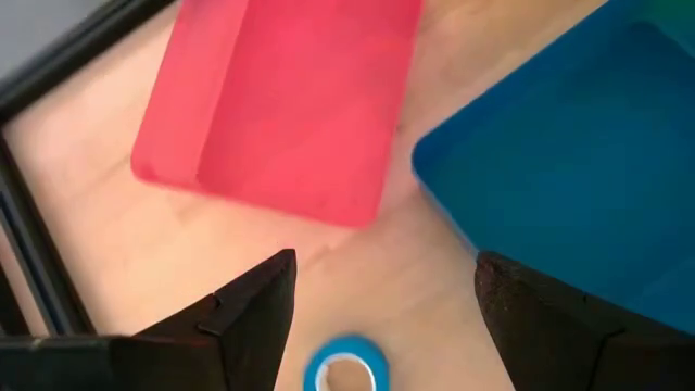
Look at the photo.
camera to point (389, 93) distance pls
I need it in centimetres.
Depth: 30.3 cm.
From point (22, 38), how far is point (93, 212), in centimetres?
I'd say 21.8 cm.
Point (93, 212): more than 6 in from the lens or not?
yes
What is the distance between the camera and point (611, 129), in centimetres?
Depth: 27.3 cm.
